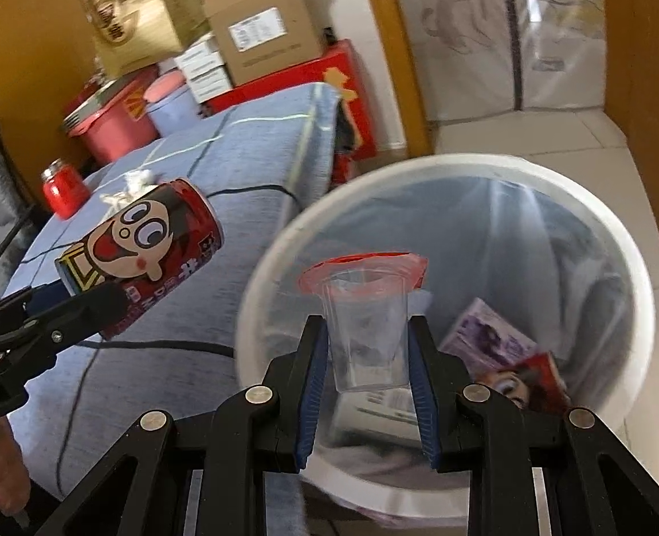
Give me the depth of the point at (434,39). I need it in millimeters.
~1004 mm
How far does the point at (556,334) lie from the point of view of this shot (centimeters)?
~23.7 cm
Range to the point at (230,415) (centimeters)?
~7.5 cm
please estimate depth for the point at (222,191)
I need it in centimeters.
~32.7 cm
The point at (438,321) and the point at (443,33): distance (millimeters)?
~1130 mm
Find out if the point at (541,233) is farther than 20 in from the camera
No
